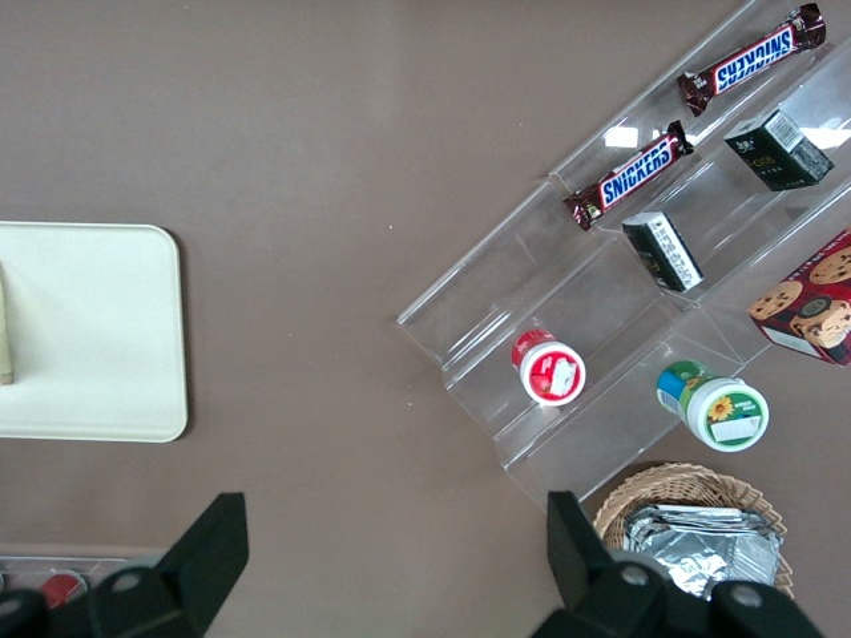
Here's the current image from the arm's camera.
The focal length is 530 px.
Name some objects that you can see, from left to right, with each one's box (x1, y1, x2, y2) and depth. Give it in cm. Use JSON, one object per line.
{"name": "clear plastic tray", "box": [398, 0, 851, 505], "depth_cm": 59.9}
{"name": "red white lidded jar", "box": [512, 328, 586, 407], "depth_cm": 41.2}
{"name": "brown chocolate bar", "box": [564, 121, 693, 230], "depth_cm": 51.7}
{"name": "wicker basket", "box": [594, 464, 794, 598], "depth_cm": 61.9}
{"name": "black small box", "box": [622, 211, 703, 292], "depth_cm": 43.6}
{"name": "white green lidded jar", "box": [657, 360, 770, 452], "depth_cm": 37.3}

